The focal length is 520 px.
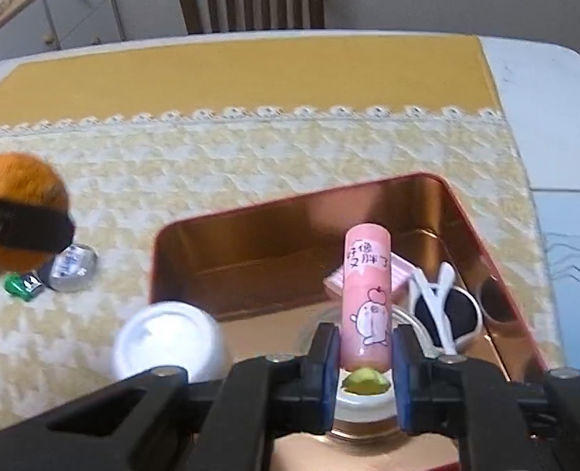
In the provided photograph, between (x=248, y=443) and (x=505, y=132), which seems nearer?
(x=248, y=443)

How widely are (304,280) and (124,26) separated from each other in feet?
4.25

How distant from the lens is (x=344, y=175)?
41.8cm

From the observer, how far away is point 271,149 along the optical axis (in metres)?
0.45

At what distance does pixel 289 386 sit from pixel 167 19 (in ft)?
4.68

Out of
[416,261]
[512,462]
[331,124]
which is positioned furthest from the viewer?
[331,124]

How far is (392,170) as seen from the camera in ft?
1.35

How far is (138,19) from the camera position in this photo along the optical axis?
4.411 feet

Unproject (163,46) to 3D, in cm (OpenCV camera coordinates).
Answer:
(-17.5, -24.8, 65.0)

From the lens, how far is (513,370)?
0.26 meters

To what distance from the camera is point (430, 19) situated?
121.9cm

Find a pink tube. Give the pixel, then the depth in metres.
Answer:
[369,300], 0.143 metres

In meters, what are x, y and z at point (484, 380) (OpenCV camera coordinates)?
(0.035, 0.027, 0.087)

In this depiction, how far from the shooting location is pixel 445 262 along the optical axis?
1.076 feet

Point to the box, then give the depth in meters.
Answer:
(302, 199), 0.316 meters

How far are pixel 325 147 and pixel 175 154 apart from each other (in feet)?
0.46

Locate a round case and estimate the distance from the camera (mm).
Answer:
(73, 267), 367 mm

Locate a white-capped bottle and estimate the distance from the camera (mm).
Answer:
[169,346], 188 mm

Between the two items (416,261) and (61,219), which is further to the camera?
(416,261)

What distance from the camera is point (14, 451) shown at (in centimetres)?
6.2

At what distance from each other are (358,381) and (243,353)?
0.19m
